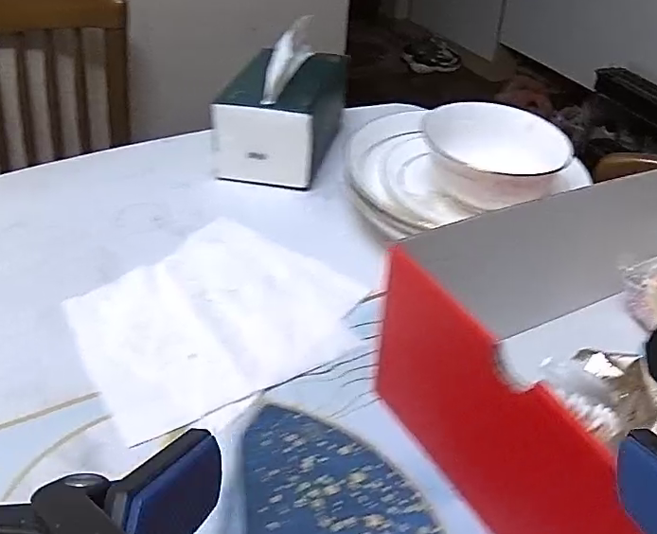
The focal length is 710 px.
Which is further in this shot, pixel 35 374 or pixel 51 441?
pixel 35 374

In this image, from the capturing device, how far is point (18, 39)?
3.615 ft

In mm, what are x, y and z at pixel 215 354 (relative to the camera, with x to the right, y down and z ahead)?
(-73, 55, 447)

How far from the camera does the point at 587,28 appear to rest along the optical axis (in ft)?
7.48

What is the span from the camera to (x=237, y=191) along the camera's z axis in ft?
2.00

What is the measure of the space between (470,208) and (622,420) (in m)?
0.21

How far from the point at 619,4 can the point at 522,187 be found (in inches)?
79.27

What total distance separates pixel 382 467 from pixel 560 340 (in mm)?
166

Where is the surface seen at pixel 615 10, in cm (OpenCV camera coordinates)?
(94.8, -87.3, 214.5)

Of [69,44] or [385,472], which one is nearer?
[385,472]

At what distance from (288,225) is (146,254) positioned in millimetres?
116

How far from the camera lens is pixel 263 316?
47.8cm

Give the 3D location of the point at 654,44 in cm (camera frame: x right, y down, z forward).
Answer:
(104.1, -73.4, 205.3)

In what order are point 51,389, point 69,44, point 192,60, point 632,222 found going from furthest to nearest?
point 192,60 > point 69,44 > point 632,222 > point 51,389

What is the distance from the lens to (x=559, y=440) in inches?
10.97

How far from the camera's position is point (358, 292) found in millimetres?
506

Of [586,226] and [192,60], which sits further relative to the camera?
[192,60]

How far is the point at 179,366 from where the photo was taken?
43.7cm

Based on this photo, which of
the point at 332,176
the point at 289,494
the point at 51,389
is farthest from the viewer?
the point at 332,176

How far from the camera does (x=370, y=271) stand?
0.53 m

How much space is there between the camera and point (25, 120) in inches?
46.52

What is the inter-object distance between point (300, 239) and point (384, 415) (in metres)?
0.19

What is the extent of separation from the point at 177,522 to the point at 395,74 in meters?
2.82
